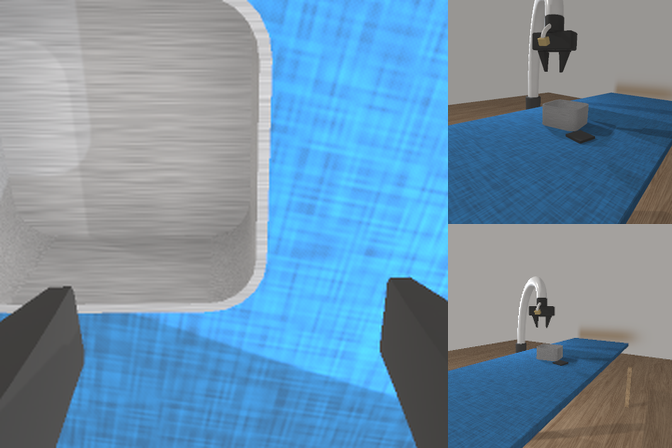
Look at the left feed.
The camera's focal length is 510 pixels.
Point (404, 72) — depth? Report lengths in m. About 0.260 metres.
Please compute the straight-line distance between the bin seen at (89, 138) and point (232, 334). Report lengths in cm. About 14.9 centimetres.
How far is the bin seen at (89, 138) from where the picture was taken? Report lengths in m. About 0.273 metres.
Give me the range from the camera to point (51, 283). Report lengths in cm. About 25.0 centimetres.
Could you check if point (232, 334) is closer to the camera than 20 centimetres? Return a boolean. False
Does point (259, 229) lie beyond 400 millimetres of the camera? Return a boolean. False
